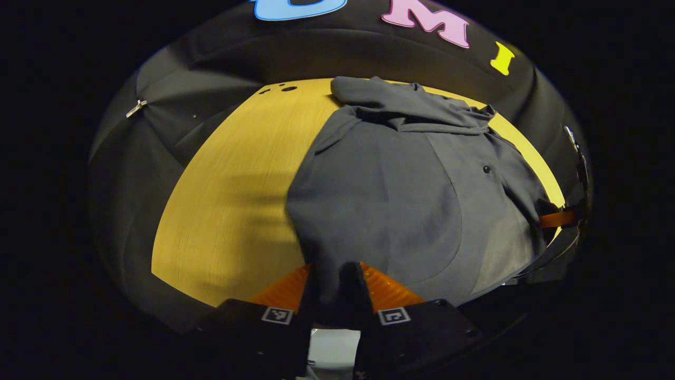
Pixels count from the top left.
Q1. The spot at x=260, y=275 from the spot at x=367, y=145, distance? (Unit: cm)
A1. approximately 23.3 cm

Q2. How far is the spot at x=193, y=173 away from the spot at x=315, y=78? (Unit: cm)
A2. approximately 59.5 cm

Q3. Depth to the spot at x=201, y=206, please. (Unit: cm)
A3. approximately 18.8 cm

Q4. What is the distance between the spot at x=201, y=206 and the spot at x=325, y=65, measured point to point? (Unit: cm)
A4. approximately 64.4 cm

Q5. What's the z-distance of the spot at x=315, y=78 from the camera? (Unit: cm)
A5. approximately 53.1 cm

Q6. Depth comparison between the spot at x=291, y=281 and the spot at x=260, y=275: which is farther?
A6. the spot at x=260, y=275

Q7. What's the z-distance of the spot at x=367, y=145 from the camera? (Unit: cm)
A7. approximately 23.9 cm

